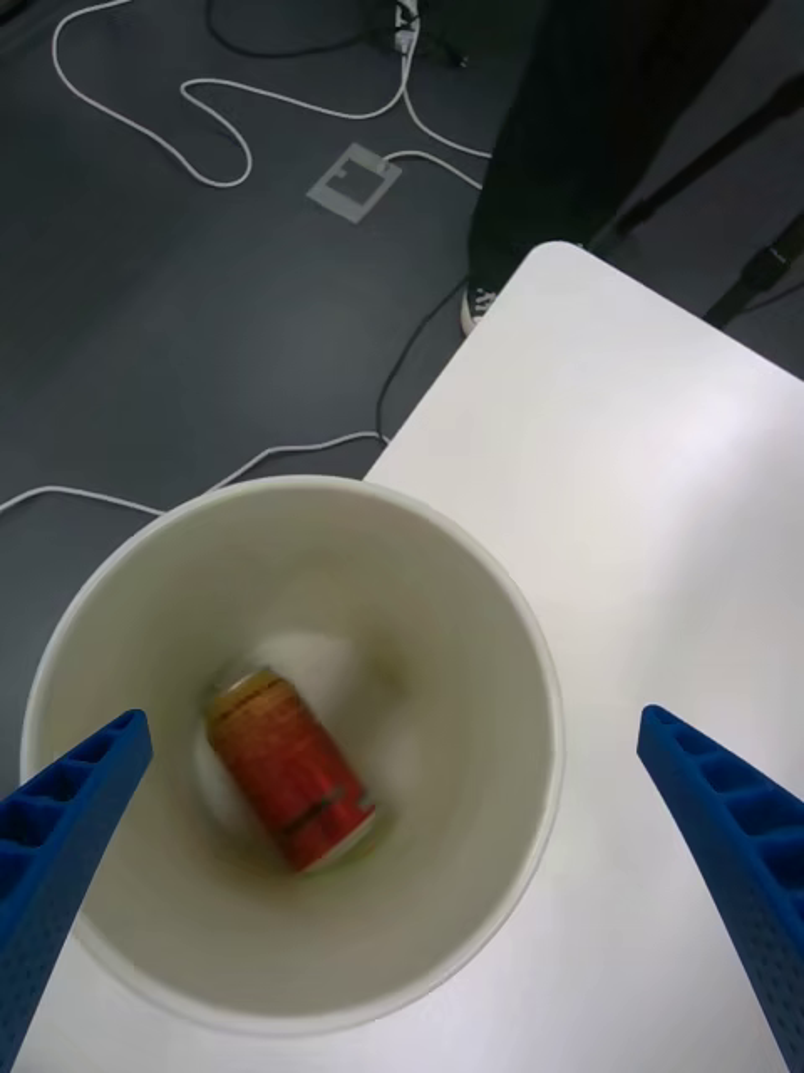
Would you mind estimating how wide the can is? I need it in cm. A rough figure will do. 6 centimetres
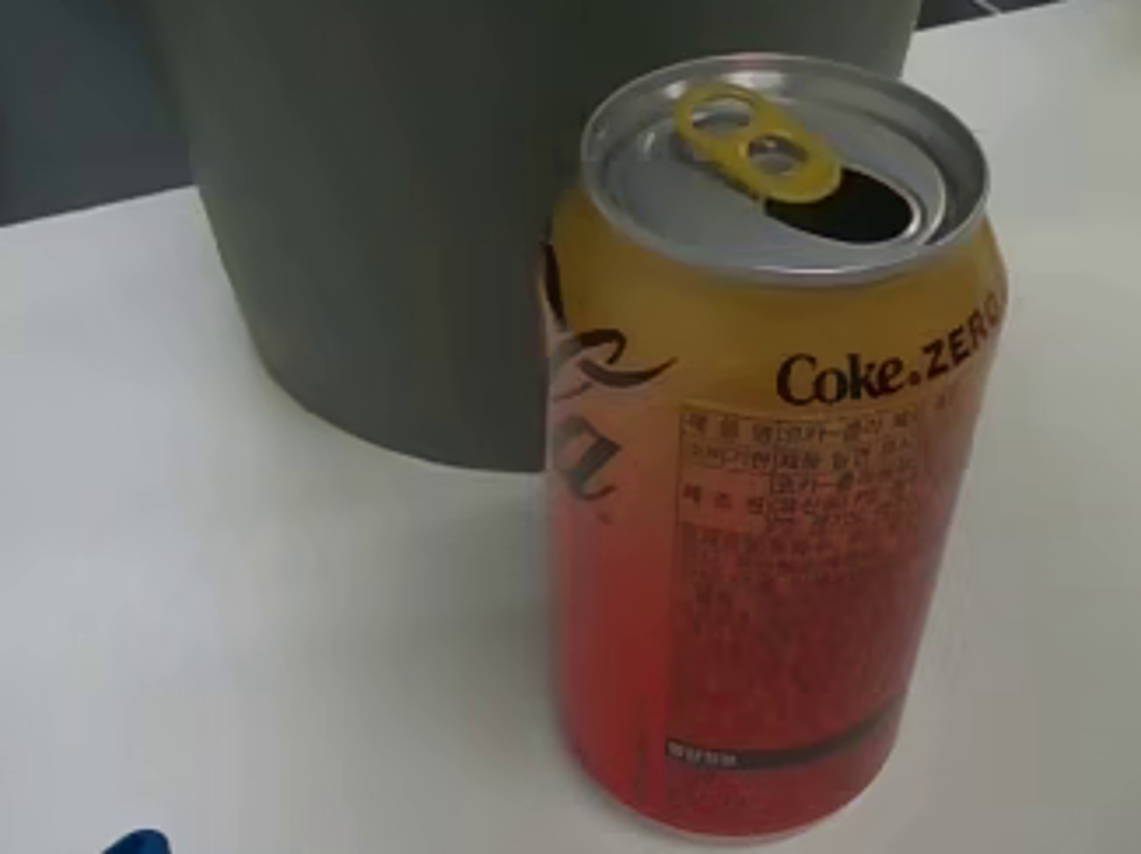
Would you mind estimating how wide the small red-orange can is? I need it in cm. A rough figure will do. 6 centimetres
